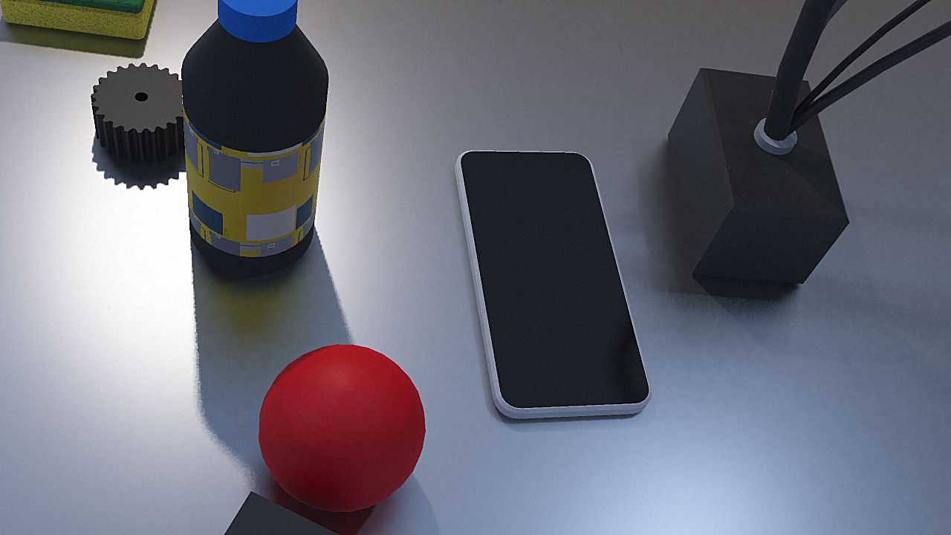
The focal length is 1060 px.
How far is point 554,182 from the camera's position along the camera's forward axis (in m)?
0.560

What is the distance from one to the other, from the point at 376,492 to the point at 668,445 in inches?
5.95

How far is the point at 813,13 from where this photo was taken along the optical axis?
47.2 centimetres

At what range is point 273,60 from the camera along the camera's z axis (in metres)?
0.410

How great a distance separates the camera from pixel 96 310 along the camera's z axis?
47.5cm

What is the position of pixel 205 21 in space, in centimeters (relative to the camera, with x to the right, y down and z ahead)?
(-15.1, -13.7, 59.2)

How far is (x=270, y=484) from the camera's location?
1.453 ft

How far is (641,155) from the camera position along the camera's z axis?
595 millimetres

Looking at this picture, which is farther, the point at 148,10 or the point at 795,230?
the point at 148,10

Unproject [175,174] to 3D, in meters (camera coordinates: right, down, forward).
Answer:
(-0.149, -0.046, 0.527)

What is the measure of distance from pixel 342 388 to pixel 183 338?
0.111m

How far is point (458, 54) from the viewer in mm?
615

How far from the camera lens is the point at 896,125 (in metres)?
0.650

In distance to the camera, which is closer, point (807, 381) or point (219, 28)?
point (219, 28)

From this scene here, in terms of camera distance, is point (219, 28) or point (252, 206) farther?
point (252, 206)

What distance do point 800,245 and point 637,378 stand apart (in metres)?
0.113

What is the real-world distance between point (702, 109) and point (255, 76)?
0.819 feet
